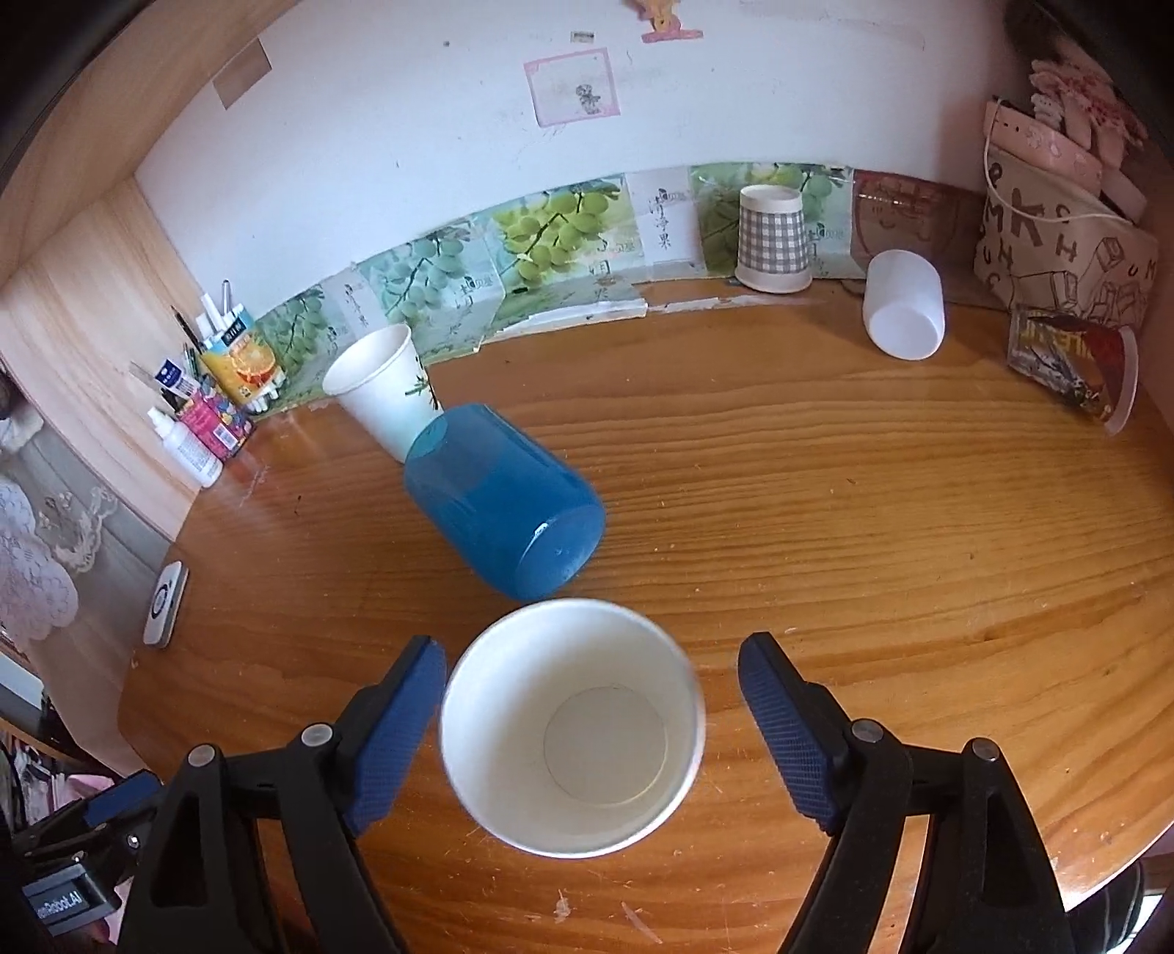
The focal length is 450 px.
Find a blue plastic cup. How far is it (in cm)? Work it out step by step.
Pixel: (515, 511)
Endpoints: (454, 546), (549, 452)
Span in pixels = sqrt((549 - 454)**2 + (546 - 452)**2) = 134 px
Real span ~ 6.2 cm
Depth = focal length * real span / span in pixels = 450 * 6.2 / 134 = 20.8 cm
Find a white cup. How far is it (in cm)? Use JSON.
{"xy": [376, 379], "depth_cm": 24.7}
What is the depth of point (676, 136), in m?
0.28
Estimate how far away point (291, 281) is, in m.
0.41
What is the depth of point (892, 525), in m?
0.20
